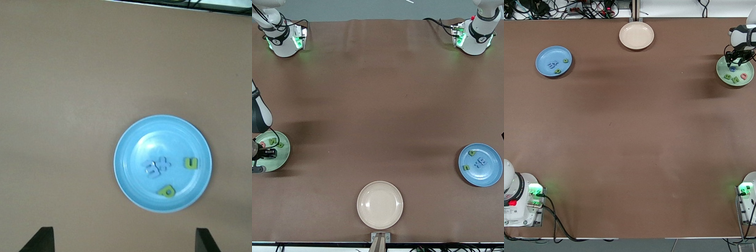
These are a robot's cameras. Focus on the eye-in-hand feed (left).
The real-world width of the blue plate at (x=138, y=148) is close to 20.0 cm.
In this image, the depth of the blue plate at (x=138, y=148) is roughly 51.3 cm.
